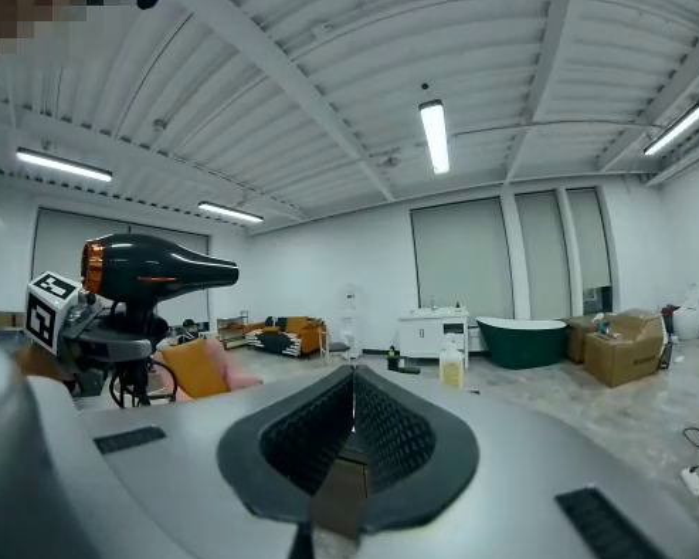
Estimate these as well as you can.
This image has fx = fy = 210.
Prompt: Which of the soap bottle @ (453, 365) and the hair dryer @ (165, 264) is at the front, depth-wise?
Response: hair dryer

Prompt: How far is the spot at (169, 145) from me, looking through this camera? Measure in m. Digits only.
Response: 1.71

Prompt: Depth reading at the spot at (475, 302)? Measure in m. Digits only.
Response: 3.22

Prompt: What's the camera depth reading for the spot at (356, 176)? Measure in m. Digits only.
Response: 2.99

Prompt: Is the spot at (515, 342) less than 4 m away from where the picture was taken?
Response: yes

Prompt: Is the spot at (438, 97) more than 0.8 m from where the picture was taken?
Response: yes

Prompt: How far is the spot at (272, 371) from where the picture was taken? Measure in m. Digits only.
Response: 3.20

